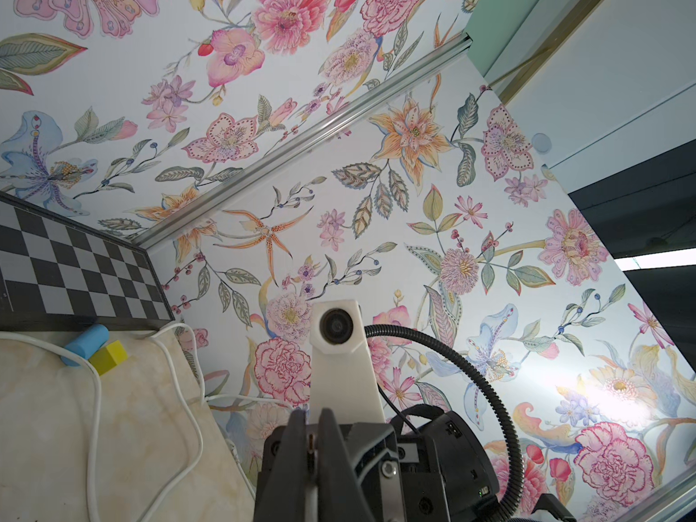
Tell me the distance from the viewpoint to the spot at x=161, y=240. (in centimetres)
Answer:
69.7 centimetres.
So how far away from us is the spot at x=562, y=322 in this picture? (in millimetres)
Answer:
763 millimetres.
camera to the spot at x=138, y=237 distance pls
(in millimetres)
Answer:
671 millimetres.
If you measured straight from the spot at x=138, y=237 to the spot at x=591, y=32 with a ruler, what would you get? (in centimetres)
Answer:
221.3 centimetres.
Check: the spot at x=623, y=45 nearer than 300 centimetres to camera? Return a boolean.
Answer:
True
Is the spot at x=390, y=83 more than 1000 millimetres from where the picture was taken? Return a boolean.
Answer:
False
